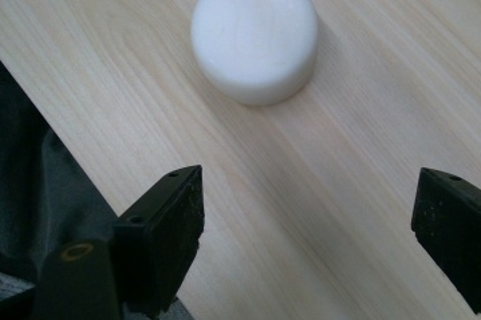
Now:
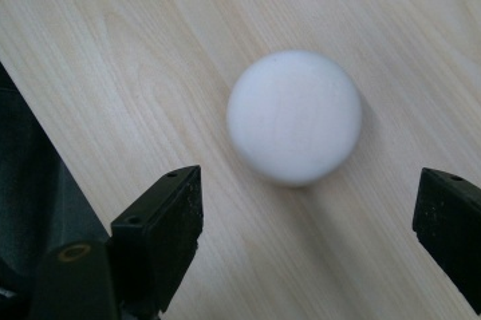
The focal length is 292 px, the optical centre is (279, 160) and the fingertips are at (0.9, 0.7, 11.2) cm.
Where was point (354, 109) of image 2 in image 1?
[308, 13]
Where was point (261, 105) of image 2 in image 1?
[220, 17]
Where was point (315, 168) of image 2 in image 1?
[279, 69]
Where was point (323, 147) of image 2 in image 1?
[283, 50]
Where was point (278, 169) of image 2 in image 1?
[242, 74]
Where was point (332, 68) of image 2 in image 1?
out of view
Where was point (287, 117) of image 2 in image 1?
[246, 26]
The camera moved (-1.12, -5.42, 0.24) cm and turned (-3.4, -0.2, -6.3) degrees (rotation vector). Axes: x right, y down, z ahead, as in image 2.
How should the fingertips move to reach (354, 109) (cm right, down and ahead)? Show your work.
Match in image 1: (308, 13)
Lens distortion: small
Corrected for the turn = (308, 13) rotated by (3.4, 0.2, 6.3) degrees = (327, -5)
Shift in y = -5 - 109 = -114 px
Pixels from centre = -5 - 160 = -165 px
Depth = (focal length * move down - pixels from centre * move ahead) / shift = (292 * (-5.42) - (-165) * 0.24) / (-114) = (-1582.64 - (-39.6)) / (-114) = -1543.04 / (-114) = 13.5 cm
Right of the camera = (x - centre x) * depth / focal length = (354 - 279) * 13.5 / 292 = 3.5 cm
Down from the camera = (y - centre y) * depth / focal length = (109 - 160) * 13.5 / 292 = -2.4 cm
From the fingertips = (right, down, depth) - fingertips = (3.5, -2.4, 13.5) - (0.9, 0.7, 11.2) = (2.6, -3.1, 2.3) cm
Is that point where the fingertips would close? no
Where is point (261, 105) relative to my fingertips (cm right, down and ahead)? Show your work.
Match in image 1: (220, 17)
Lens distortion: small
Corrected for the turn = (220, 17) rotated by (3.4, 0.2, 6.3) degrees = (237, -11)
Shift in y = -11 - 105 = -116 px
Pixels from centre = -11 - 160 = -171 px
Depth = (focal length * move down - pixels from centre * move ahead) / shift = (292 * (-5.42) - (-171) * 0.24) / (-116) = (-1582.64 - (-41.04)) / (-116) = -1541.6 / (-116) = 13.3 cm
Right of the camera = (x - centre x) * depth / focal length = (261 - 279) * 13.3 / 292 = -0.8 cm
Down from the camera = (y - centre y) * depth / focal length = (105 - 160) * 13.3 / 292 = -2.5 cm
From the fingertips = (right, down, depth) - fingertips = (-0.8, -2.5, 13.3) - (0.9, 0.7, 11.2) = (-1.7, -3.2, 2.1) cm
Is that point where the fingertips would close? no
